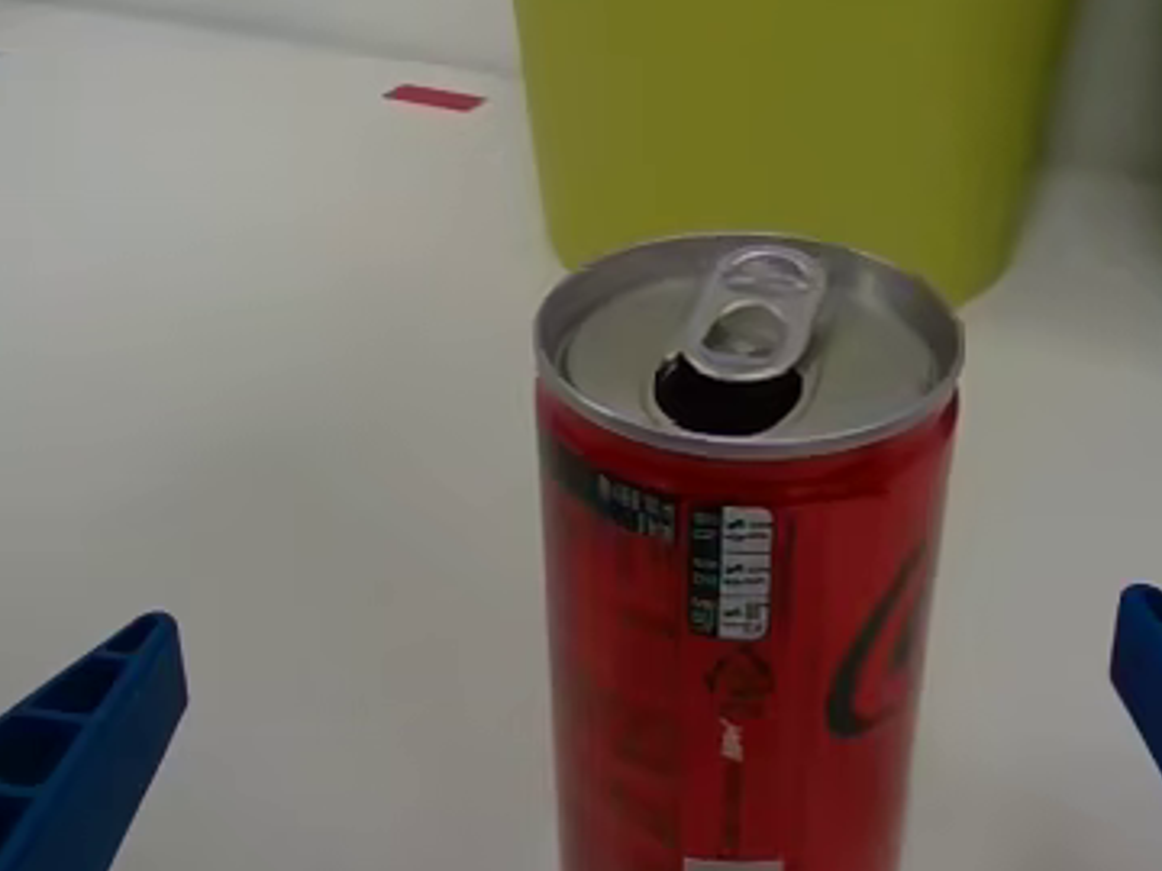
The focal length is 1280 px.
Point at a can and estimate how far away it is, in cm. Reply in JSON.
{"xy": [744, 501], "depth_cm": 13.5}
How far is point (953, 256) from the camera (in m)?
0.37
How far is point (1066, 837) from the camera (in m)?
0.21
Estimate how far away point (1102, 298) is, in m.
0.38
